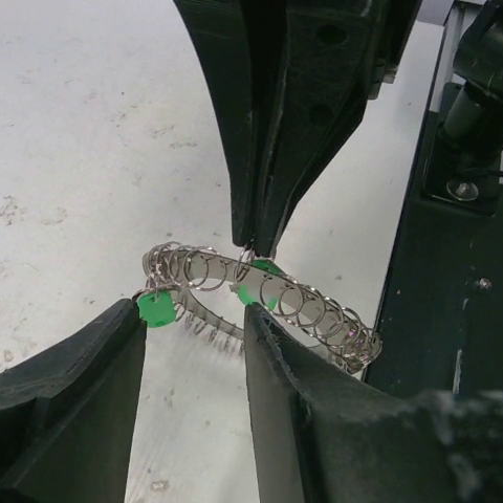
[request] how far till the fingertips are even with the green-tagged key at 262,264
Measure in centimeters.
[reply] Approximately 5.1 centimeters
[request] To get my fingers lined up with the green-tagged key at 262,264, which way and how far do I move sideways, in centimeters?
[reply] Right 3.1 centimeters
